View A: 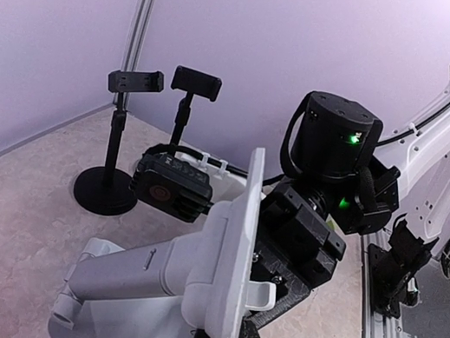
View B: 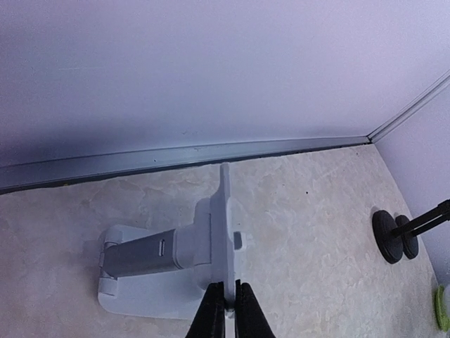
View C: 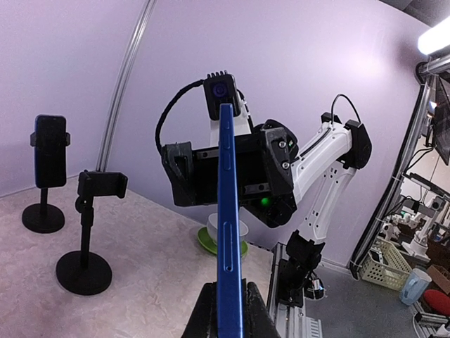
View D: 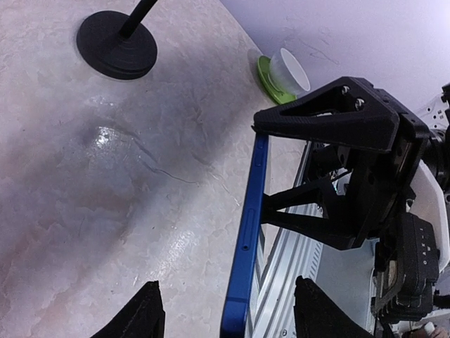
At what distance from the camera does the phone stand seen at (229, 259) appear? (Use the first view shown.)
3.0 in
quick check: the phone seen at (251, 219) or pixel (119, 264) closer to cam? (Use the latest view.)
The phone seen at (251, 219)
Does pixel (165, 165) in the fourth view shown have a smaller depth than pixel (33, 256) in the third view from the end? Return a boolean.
False
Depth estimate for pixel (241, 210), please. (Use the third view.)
32.7 in
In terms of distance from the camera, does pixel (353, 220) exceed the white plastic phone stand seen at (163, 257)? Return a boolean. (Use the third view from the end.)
True
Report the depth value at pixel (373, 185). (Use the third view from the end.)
19.5 in
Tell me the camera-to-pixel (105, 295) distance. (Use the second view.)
5.5 in
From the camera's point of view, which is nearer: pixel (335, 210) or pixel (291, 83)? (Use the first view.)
Pixel (335, 210)
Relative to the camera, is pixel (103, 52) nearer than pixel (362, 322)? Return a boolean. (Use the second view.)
True
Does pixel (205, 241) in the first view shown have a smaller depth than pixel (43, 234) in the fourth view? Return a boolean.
True
